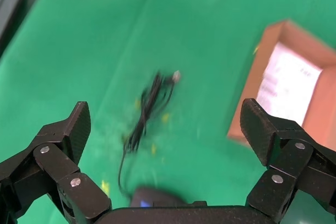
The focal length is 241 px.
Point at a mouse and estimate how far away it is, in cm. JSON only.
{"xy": [157, 197], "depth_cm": 40.6}
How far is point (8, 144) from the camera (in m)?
0.340
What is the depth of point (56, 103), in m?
0.361
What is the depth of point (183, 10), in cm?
43.2
